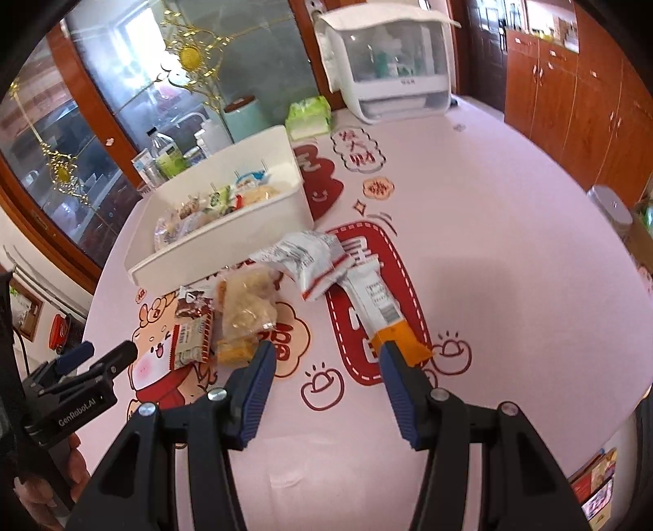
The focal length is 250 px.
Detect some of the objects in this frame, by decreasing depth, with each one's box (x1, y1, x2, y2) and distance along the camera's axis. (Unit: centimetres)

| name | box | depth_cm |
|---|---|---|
| teal canister | [223, 96, 272, 142] | 49.4 |
| white plastic bin | [124, 126, 314, 295] | 30.3 |
| red beige snack packet | [170, 313, 213, 370] | 27.5 |
| white orange snack package | [250, 230, 355, 301] | 24.6 |
| white orange snack package | [338, 257, 432, 366] | 23.6 |

